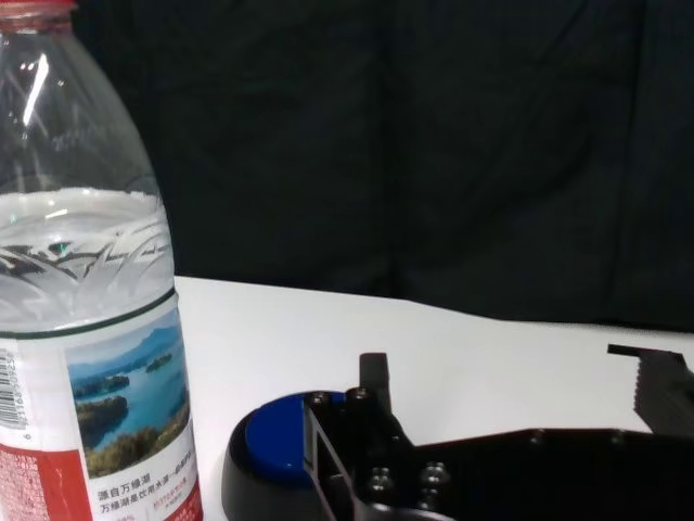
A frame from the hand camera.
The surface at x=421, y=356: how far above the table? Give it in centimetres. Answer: 0.0 centimetres
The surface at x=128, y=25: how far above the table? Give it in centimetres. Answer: 21.7 centimetres
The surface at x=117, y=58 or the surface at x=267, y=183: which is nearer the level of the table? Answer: the surface at x=267, y=183
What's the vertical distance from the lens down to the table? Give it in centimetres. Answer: 20.2 centimetres
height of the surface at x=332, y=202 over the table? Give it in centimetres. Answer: 7.9 centimetres
